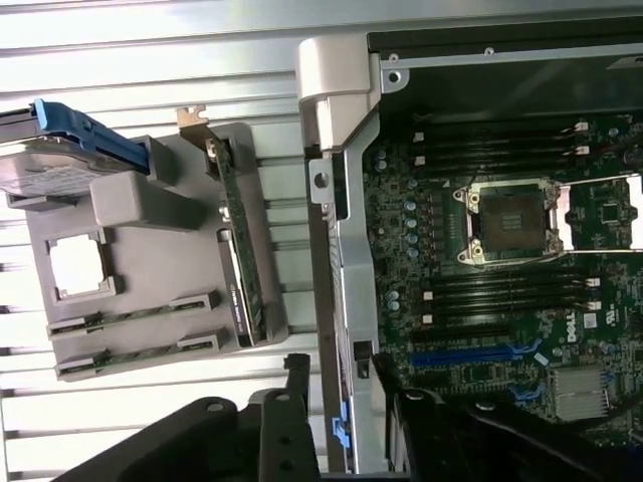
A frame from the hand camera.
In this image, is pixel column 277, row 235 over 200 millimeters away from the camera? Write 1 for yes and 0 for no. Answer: 1
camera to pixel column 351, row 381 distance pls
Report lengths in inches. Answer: 8.2
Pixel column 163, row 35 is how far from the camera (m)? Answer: 0.370
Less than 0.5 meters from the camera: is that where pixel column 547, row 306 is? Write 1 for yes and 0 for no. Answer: 1
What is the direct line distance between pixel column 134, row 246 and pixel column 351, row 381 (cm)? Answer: 25.3
